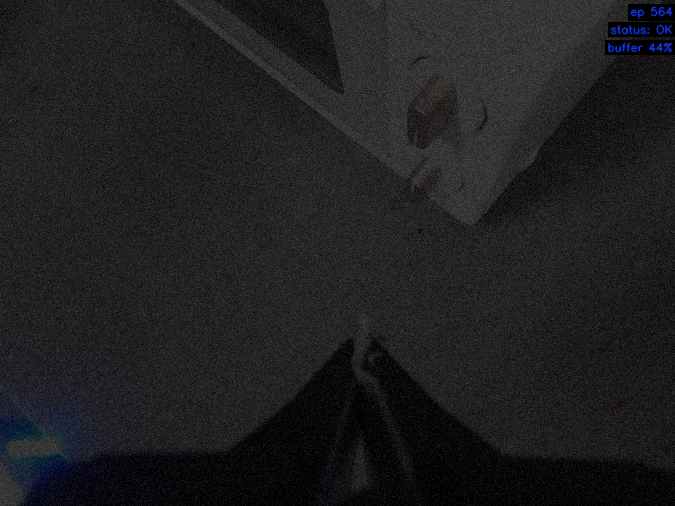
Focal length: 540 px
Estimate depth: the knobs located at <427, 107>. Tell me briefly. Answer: Roughly 7.6 inches from the viewpoint.
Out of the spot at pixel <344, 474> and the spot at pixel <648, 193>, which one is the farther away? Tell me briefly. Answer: The spot at pixel <648, 193>.
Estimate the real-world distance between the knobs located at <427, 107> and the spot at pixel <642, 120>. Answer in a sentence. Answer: I get 9.4 inches.
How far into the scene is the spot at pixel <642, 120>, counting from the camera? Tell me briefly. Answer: Roughly 14.0 inches from the viewpoint.
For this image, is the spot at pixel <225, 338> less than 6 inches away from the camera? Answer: no
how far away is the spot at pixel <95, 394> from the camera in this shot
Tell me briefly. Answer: Approximately 13.8 inches.
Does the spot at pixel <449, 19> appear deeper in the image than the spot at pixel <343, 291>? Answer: no
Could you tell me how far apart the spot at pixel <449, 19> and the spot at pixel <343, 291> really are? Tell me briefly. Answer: About 8.2 inches apart.
